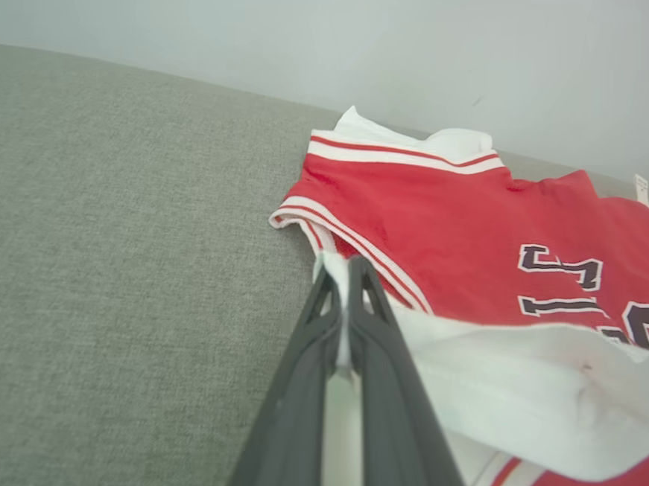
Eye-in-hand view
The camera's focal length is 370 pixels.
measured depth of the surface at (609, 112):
20.8 inches.
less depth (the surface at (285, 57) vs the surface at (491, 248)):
The surface at (491, 248).
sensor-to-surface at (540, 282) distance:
8.6 inches.
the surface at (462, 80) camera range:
19.5 inches.
